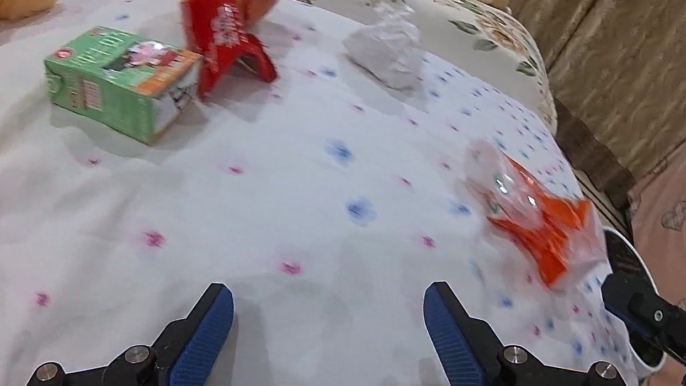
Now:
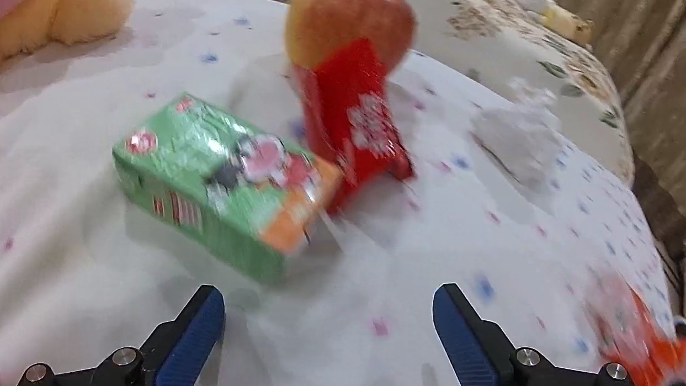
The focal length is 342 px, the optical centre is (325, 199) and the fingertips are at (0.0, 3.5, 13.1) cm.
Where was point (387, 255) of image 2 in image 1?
[248, 125]
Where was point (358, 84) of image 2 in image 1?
[217, 0]
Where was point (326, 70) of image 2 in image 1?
out of view
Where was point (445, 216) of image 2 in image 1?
[307, 104]
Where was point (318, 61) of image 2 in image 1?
out of view
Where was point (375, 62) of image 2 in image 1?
out of view
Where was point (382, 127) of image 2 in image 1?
[233, 25]
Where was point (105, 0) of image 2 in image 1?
out of view
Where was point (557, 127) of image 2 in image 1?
[418, 36]
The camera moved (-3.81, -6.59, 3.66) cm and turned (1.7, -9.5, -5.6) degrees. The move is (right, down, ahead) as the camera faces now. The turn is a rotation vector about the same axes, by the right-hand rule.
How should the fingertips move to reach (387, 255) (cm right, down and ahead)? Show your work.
Same point in image 1: (248, 125)
Lens distortion: small
Corrected for the turn = (248, 125) rotated by (-1.7, 9.5, 5.6) degrees = (313, 133)
Shift in y = 133 - 255 = -122 px
Pixels from centre = 133 - 199 = -66 px
Depth = (focal length · move down - pixels from centre · move ahead) / shift = (342 · (-6.59) - (-66) · 3.66) / (-122) = (-2253.78 - (-241.56)) / (-122) = -2012.22 / (-122) = 16.5 cm
Right of the camera = (x - centre x) · depth / focal length = (387 - 325) · 16.5 / 342 = 3.0 cm
Down from the camera = (y - centre y) · depth / focal length = (255 - 199) · 16.5 / 342 = 2.7 cm
Offset = (right, down, depth) - fingertips = (3.0, 2.7, 16.5) - (0.0, 3.5, 13.1) = (3.0, -0.8, 3.4) cm
Would the fingertips close on that exact spot? no
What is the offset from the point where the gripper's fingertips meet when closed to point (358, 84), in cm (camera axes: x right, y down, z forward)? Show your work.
Same point in image 1: (217, 0)
Lens distortion: too large to triangulate
Estimated depth ≈ 14.7 cm
Right of the camera ≈ 1.5 cm
Down from the camera ≈ -5.2 cm
Offset = (right, down, depth) - fingertips = (1.5, -5.2, 14.7) - (0.0, 3.5, 13.1) = (1.5, -8.7, 1.6) cm
Would the fingertips close on that exact spot? no
